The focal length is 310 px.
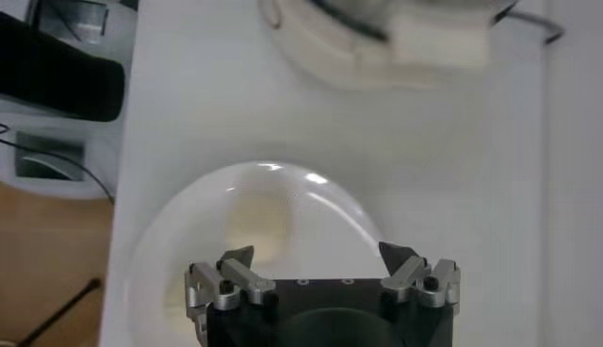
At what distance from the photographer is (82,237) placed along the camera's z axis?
3.361 feet

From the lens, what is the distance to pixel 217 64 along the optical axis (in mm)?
399

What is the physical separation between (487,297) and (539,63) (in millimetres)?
360

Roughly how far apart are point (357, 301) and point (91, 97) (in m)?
0.90

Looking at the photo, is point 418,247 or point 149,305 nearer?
point 149,305

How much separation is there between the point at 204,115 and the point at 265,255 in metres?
0.19

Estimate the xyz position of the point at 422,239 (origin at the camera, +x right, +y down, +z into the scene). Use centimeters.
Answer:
(16.2, 8.3, 42.3)

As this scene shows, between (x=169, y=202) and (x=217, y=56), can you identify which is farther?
(x=217, y=56)

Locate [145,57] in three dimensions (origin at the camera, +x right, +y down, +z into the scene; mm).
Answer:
(-198, -152, 386)

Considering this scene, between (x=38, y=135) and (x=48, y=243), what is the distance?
40.2 centimetres

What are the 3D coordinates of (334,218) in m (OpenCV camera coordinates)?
(0.040, 0.050, 0.397)

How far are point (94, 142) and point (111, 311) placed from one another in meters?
0.64

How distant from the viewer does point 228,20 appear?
40.6 cm

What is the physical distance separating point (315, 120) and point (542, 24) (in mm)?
395

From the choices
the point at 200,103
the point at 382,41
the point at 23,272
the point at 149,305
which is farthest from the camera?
the point at 23,272

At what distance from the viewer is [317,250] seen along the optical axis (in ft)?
1.30

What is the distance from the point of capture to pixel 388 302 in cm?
14.8

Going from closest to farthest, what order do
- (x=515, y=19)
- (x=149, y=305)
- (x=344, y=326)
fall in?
(x=344, y=326)
(x=149, y=305)
(x=515, y=19)

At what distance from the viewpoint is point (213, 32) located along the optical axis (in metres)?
0.40

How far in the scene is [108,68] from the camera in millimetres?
821

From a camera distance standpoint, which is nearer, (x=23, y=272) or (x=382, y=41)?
(x=382, y=41)

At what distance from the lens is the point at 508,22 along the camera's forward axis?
469mm

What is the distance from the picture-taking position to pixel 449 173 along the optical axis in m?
0.44
